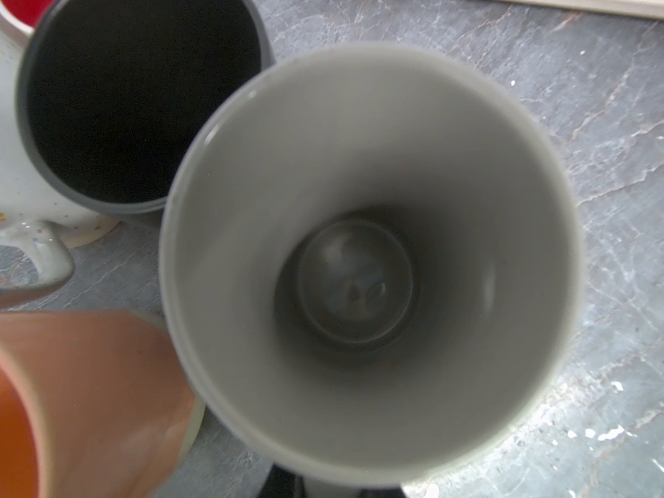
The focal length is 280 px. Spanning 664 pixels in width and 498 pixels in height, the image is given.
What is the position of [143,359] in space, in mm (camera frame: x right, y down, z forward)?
(-78, 43, 115)

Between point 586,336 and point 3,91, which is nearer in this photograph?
point 3,91

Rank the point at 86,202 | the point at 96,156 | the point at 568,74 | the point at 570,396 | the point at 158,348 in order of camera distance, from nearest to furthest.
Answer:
the point at 86,202, the point at 96,156, the point at 158,348, the point at 570,396, the point at 568,74

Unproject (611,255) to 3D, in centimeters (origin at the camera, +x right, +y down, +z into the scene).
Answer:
(15.8, 0.4, 15.7)

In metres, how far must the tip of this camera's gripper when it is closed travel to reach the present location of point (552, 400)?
0.133

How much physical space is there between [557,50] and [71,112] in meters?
0.258

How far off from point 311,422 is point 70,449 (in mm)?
70

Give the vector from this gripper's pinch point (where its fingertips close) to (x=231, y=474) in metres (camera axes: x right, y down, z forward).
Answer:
(-0.056, 0.066, 0.061)

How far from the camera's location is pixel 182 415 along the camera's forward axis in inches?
4.91

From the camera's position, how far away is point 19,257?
0.185 meters

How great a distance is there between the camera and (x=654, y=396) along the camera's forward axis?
5.68 inches

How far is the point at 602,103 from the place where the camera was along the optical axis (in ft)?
0.559

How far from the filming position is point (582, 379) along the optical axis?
14.8 cm

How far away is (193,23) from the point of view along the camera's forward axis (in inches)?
4.19

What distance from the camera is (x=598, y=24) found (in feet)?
0.585

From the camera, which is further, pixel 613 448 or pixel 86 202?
pixel 613 448

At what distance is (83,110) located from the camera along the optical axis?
0.339 ft

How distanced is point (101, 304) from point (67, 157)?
0.116 metres

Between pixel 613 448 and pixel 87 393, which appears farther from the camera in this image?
pixel 613 448

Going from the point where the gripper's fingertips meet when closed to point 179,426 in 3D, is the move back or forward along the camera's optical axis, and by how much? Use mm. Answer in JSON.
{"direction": "forward", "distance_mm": 30}

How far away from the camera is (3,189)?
11.4cm

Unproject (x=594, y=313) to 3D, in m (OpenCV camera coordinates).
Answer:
(0.145, 0.033, 0.153)

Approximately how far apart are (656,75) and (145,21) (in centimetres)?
27.5

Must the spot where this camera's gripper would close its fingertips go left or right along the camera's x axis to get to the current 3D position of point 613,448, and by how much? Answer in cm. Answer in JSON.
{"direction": "right", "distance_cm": 14.7}

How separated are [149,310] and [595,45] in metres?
0.319

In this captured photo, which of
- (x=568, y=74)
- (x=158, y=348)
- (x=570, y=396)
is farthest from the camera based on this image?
(x=568, y=74)
